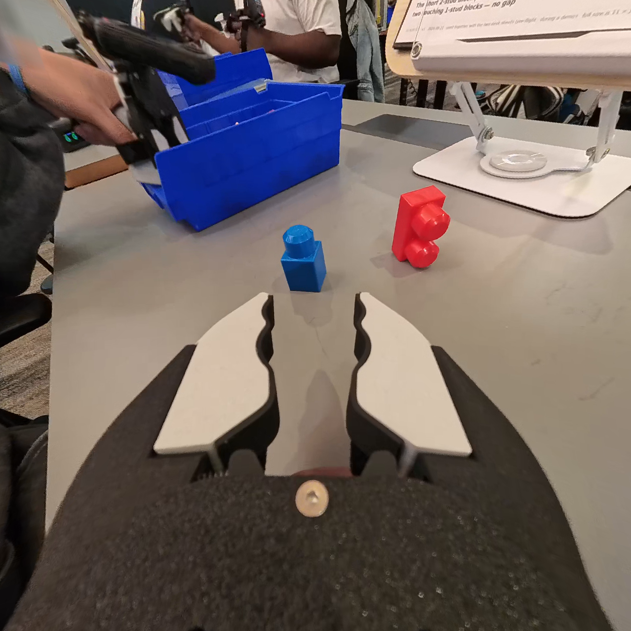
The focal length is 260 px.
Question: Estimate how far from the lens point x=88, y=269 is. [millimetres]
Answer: The distance between the lens and point x=88, y=269 is 345mm.

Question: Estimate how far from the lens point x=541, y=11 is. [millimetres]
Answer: The distance between the lens and point x=541, y=11 is 215mm.

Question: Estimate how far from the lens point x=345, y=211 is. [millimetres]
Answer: The distance between the lens and point x=345, y=211 is 349mm.

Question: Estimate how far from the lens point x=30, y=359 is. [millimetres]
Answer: The distance between the lens and point x=30, y=359 is 1282mm.

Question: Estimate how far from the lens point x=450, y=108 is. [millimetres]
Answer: The distance between the lens and point x=450, y=108 is 2687mm.

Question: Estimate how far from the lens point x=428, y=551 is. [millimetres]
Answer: The distance between the lens and point x=428, y=551 is 43mm.

